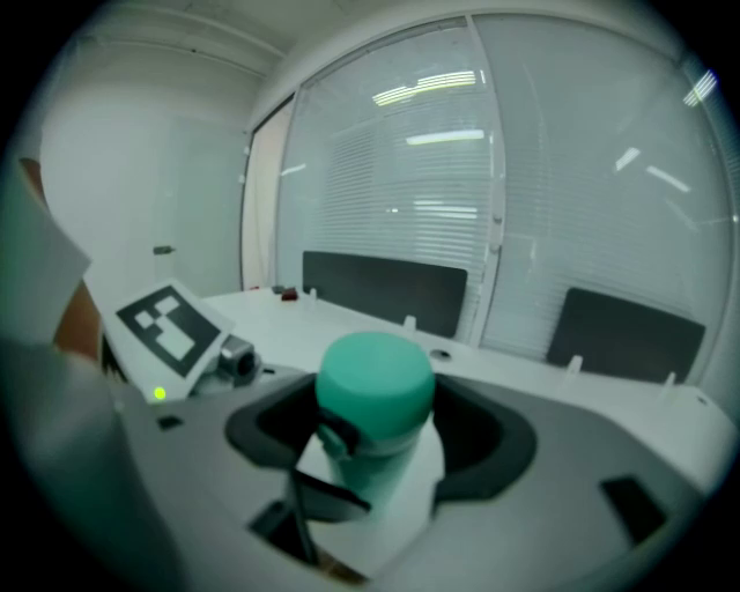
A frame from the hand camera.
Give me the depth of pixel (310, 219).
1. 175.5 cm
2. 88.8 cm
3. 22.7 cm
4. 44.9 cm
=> 2. 88.8 cm
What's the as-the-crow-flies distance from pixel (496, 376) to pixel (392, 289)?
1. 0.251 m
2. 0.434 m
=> 2. 0.434 m
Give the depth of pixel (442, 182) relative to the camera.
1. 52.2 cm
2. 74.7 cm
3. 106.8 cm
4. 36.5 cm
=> 1. 52.2 cm
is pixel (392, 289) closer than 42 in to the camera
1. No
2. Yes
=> 2. Yes
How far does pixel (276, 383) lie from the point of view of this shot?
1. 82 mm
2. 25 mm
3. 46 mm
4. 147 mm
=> 1. 82 mm
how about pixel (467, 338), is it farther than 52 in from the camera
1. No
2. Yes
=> 1. No
